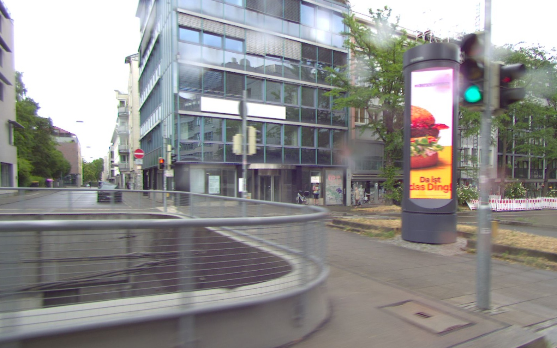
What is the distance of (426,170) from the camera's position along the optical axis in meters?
9.14

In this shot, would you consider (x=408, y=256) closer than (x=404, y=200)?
Yes

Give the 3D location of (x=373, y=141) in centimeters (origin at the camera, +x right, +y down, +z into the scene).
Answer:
(859, -278, 3120)

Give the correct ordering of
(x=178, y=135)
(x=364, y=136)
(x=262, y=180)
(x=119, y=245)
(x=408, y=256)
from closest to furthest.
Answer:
(x=408, y=256), (x=119, y=245), (x=178, y=135), (x=262, y=180), (x=364, y=136)

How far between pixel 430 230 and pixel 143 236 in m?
7.82

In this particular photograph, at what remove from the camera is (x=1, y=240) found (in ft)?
27.7

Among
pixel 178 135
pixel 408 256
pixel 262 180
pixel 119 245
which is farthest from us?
pixel 262 180

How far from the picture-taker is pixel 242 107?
1142cm

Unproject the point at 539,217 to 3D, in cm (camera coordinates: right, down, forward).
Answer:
(1303, 210, 1687)

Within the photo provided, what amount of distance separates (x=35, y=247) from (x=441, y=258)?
9552mm

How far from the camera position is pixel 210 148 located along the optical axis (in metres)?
23.7

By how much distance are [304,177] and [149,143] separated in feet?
46.8

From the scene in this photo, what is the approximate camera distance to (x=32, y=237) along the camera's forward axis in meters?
8.73

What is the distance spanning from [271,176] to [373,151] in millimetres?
10568

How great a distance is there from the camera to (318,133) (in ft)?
110

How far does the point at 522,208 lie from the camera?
102ft

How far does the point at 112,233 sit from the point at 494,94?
30.4 feet

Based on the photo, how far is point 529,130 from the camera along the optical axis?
36339 mm

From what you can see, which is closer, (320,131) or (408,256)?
(408,256)

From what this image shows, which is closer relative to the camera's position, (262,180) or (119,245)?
(119,245)

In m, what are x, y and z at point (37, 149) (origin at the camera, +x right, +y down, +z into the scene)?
(-43.25, -4.13, 64.10)

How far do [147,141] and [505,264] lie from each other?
102 feet

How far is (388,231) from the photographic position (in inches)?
411
